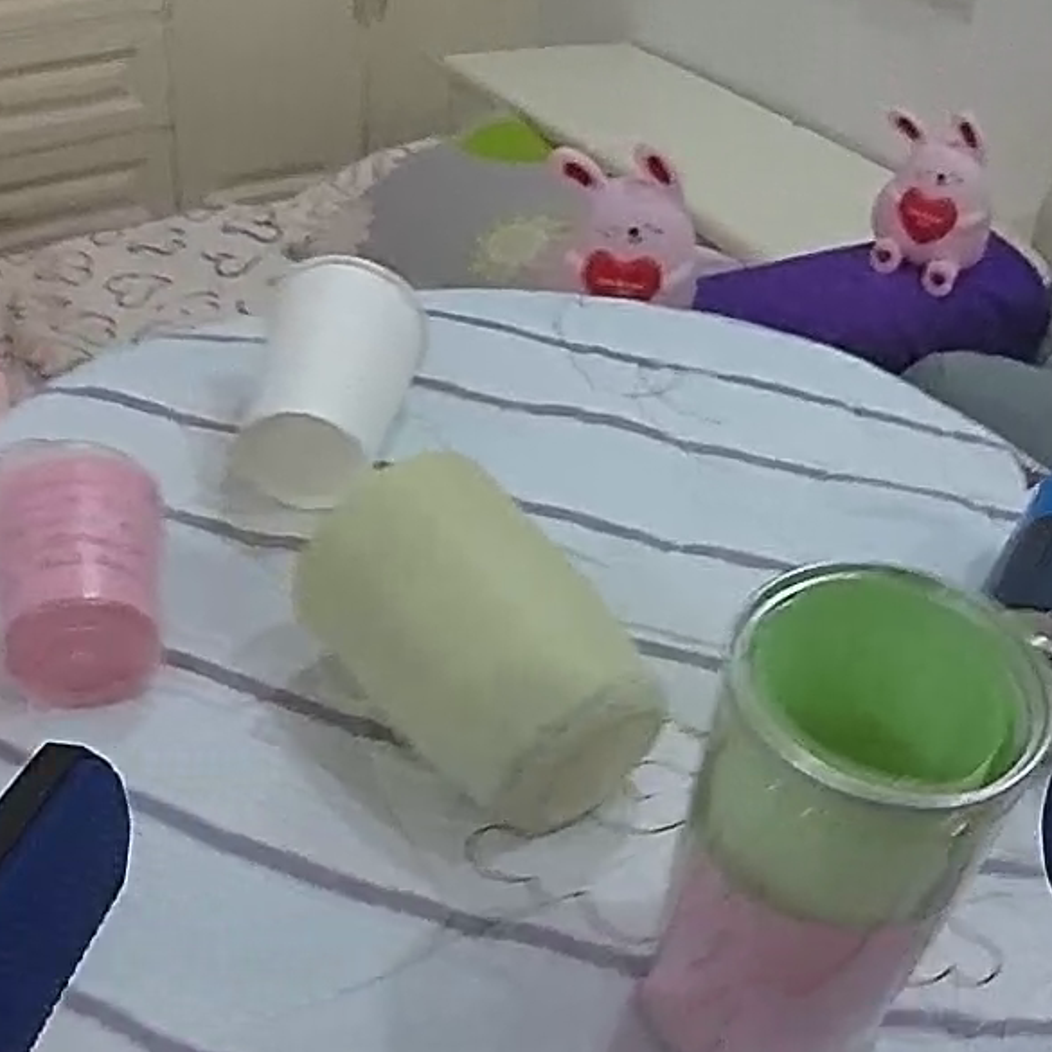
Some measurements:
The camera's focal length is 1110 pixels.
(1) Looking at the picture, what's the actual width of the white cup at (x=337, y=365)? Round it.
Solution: 6 cm
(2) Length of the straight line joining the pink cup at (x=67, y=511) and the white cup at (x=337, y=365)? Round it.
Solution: 13 cm
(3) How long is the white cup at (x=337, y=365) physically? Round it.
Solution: 10 cm
